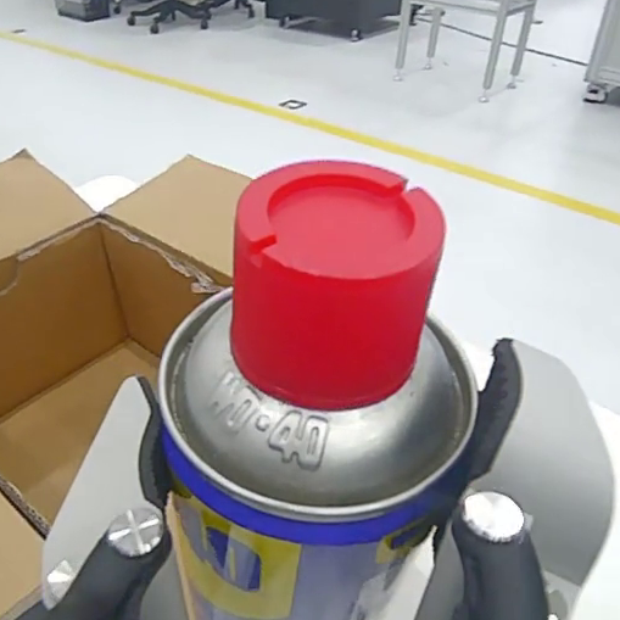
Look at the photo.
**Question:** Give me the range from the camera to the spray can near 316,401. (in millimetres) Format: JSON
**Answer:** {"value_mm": 92}

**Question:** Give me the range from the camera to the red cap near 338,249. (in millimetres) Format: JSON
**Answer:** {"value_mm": 84}

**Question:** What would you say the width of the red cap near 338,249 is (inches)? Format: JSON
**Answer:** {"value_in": 1.2}

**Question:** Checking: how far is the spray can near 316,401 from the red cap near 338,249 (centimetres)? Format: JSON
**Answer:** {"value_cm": 2.4}

